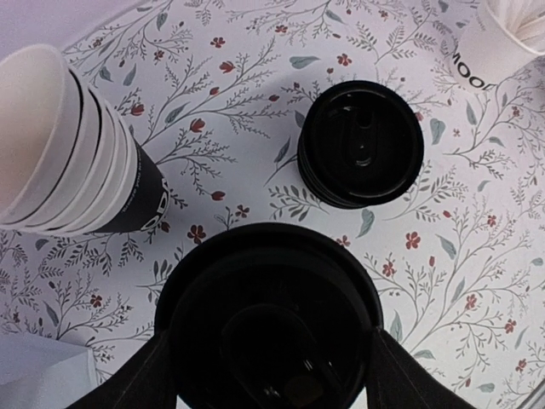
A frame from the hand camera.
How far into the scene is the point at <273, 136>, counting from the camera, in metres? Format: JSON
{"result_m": 0.267}

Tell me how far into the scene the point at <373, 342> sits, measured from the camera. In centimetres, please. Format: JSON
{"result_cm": 8.1}

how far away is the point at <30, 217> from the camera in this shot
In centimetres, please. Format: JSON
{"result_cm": 9.8}

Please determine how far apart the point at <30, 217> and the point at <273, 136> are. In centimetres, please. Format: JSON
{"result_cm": 21.3}

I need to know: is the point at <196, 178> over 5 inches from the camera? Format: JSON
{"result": true}

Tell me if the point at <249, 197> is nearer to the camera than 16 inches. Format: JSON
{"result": true}

